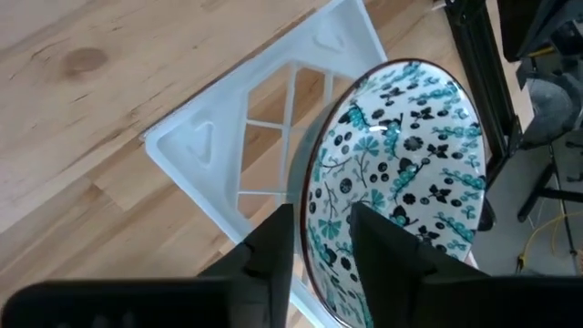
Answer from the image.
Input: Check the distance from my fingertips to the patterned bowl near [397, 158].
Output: 3.2 in
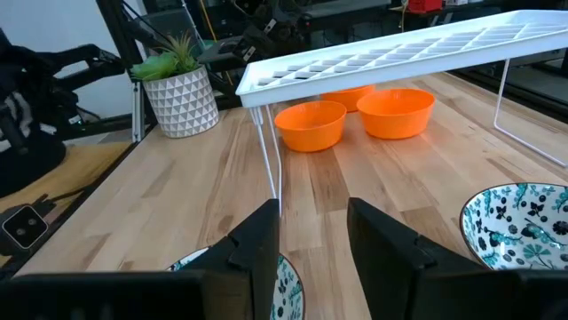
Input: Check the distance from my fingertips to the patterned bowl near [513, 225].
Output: 8.6 in
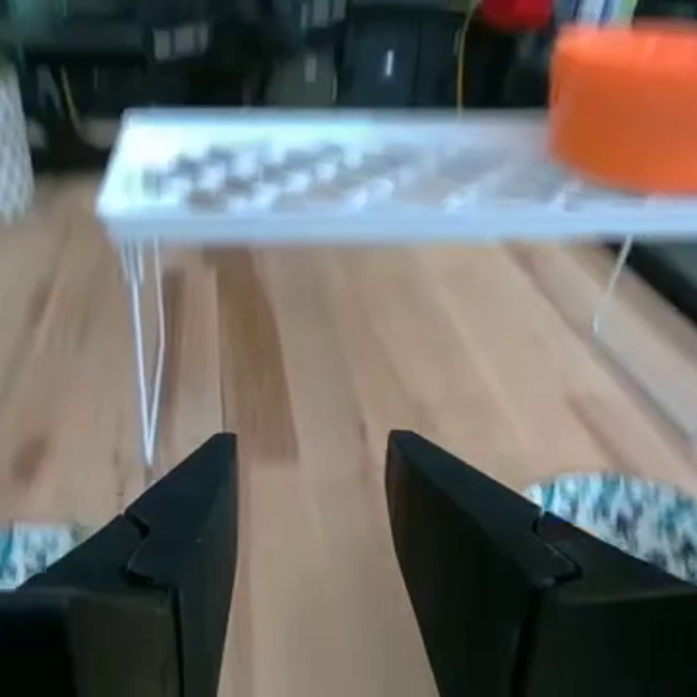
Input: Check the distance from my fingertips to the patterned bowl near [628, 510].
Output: 9.0 in
